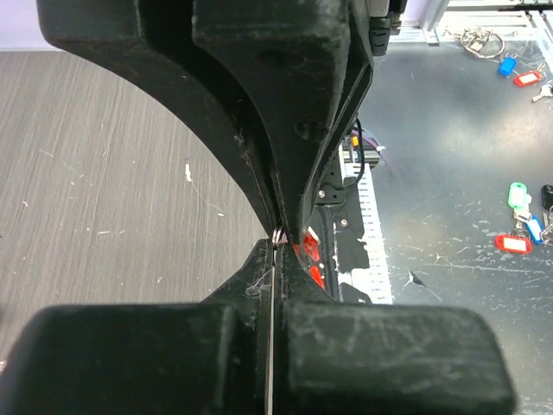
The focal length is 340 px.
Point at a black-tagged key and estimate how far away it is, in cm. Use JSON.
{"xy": [548, 189], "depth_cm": 51.4}
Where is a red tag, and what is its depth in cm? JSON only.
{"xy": [532, 77], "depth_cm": 61.5}
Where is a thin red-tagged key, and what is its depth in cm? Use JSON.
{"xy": [507, 242], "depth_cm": 47.8}
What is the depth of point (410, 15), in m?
0.665
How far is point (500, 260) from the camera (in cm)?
47.1
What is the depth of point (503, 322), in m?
0.436
